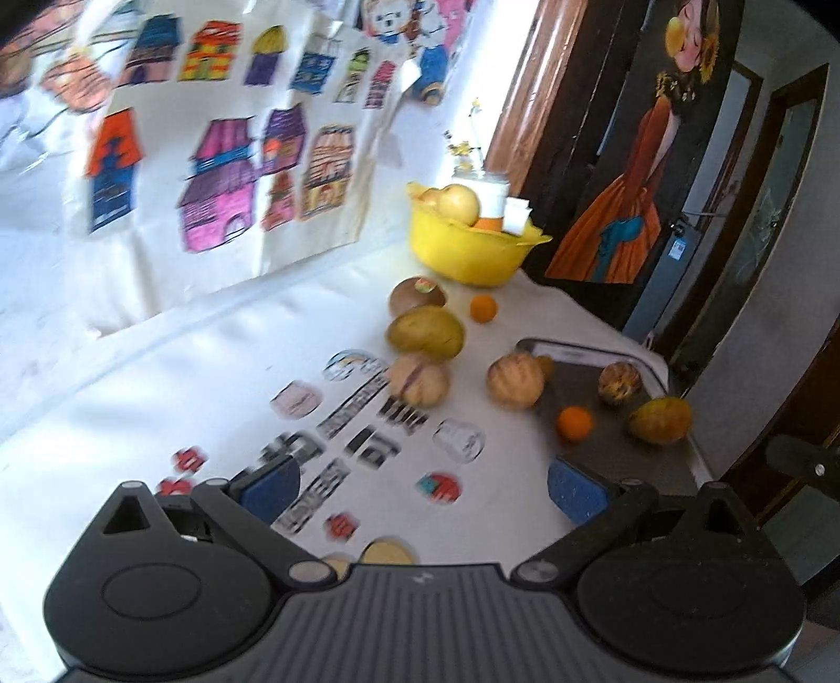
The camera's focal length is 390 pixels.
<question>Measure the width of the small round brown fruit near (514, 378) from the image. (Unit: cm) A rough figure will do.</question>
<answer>I'd estimate 5 centimeters.</answer>
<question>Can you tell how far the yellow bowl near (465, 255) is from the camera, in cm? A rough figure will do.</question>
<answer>Around 49 centimeters.</answer>
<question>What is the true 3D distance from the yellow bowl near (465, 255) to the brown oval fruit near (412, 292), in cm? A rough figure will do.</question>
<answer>It comes to 13 centimeters.</answer>
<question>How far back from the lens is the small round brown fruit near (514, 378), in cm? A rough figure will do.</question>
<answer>33 centimeters from the camera.</answer>
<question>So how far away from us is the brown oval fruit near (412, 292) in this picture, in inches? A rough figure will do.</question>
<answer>The camera is 16 inches from the brown oval fruit near (412, 292).</answer>
